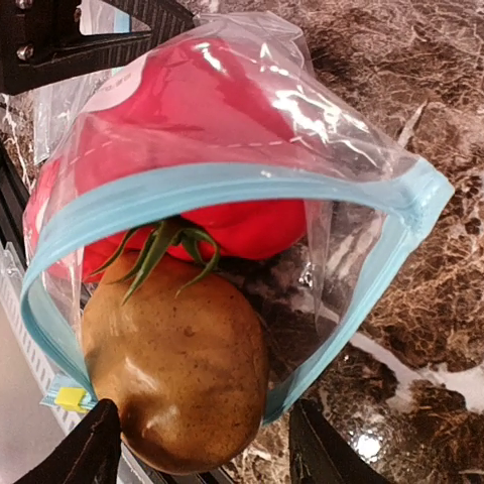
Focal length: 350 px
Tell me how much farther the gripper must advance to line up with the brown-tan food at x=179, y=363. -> That'd be 0.8 centimetres.
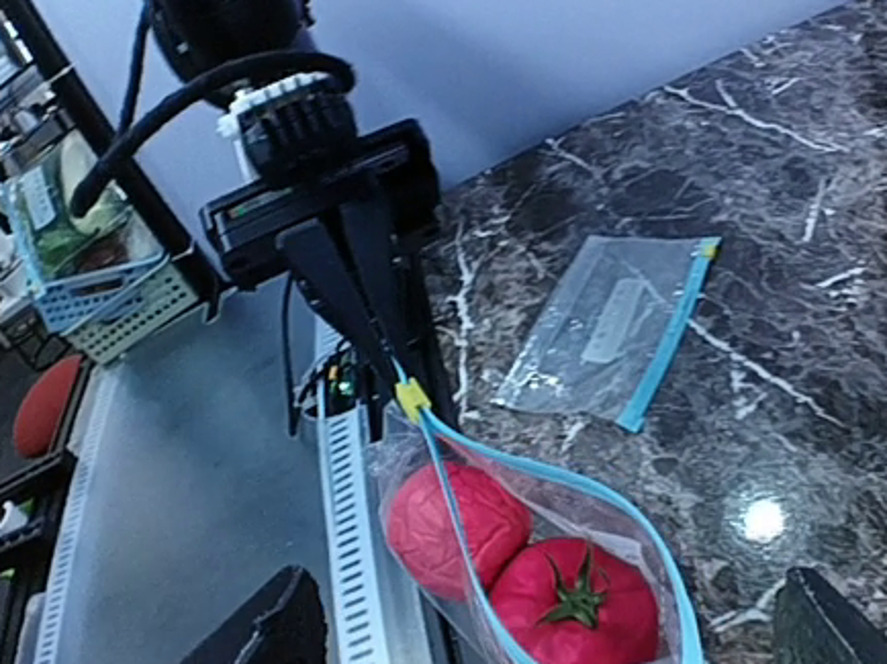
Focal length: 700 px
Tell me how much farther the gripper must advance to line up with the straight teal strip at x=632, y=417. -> That'd be 32.7 centimetres.
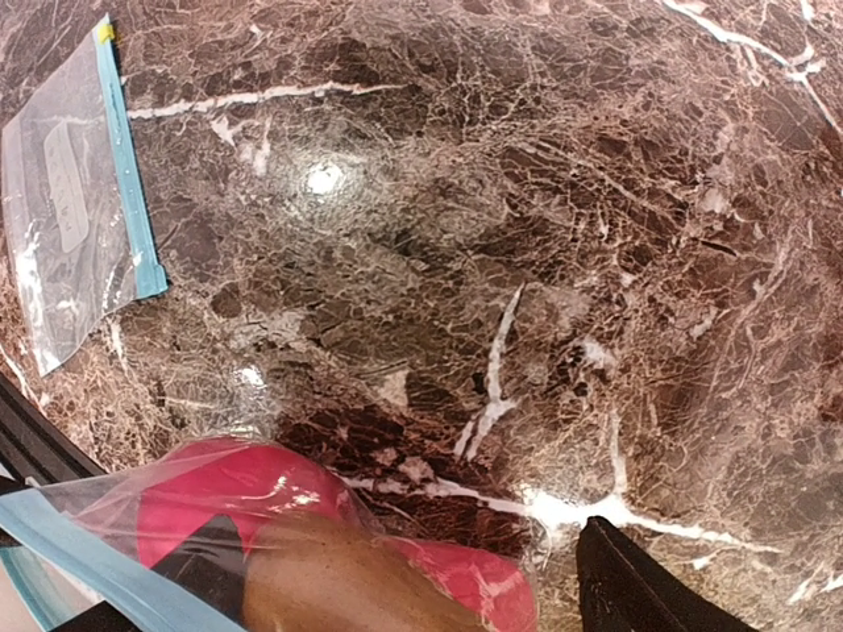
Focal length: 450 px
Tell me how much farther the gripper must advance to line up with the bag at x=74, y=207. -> That'd be 15.6 centimetres.
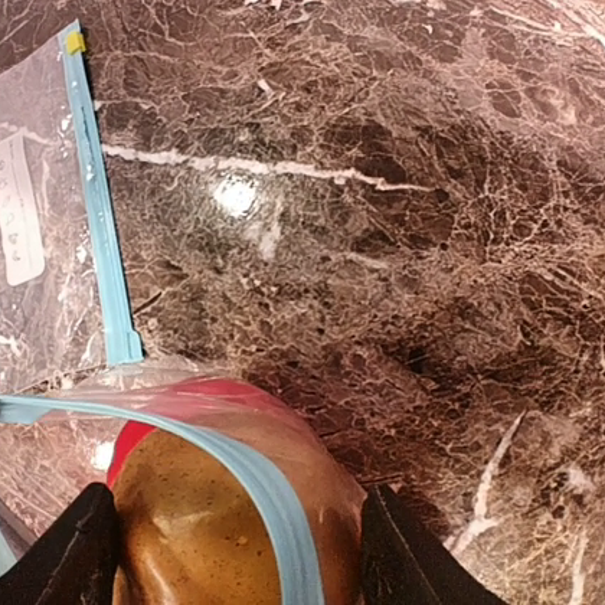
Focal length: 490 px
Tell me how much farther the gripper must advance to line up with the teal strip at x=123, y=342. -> That'd be 11.8 centimetres.
